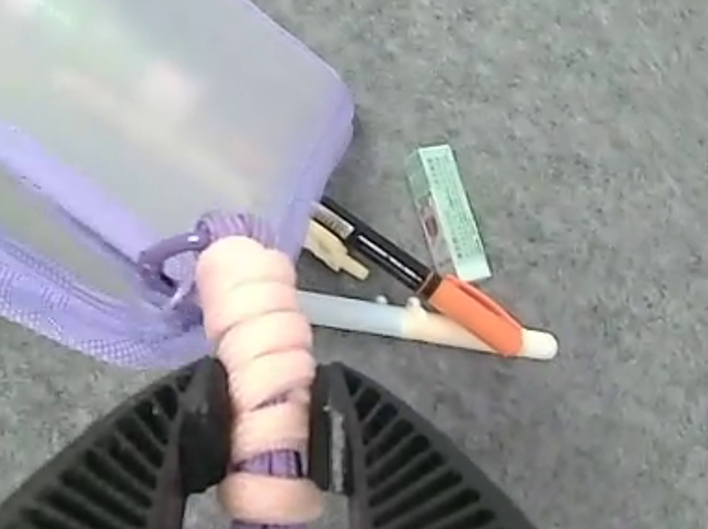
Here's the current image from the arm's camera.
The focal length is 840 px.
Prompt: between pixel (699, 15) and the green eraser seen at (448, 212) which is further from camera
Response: Pixel (699, 15).

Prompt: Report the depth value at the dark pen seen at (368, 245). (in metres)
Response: 0.339 m.

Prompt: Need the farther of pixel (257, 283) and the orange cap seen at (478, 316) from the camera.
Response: The orange cap seen at (478, 316).

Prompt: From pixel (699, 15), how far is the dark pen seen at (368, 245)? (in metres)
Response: 0.247 m.

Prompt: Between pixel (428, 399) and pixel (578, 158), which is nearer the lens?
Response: Pixel (428, 399).

